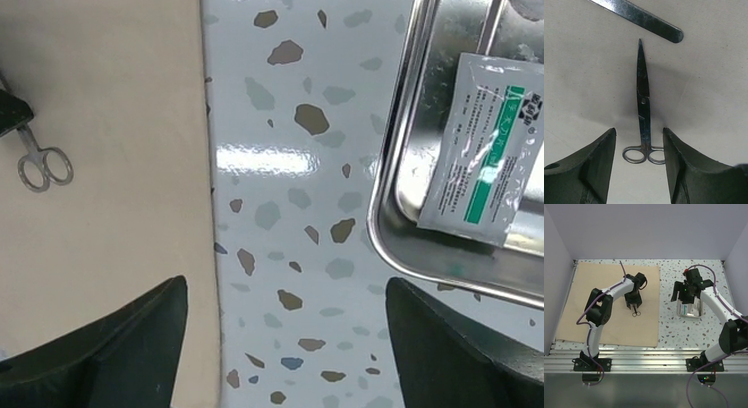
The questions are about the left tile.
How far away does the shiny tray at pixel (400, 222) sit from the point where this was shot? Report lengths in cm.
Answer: I'd estimate 25.7 cm.
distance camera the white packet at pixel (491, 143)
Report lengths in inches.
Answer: Approximately 8.7 in.
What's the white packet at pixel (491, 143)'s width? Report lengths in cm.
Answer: Looks like 4.6 cm.
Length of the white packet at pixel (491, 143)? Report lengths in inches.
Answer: Estimated 3.6 in.
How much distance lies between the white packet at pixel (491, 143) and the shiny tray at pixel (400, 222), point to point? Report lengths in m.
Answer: Looks like 0.065 m.
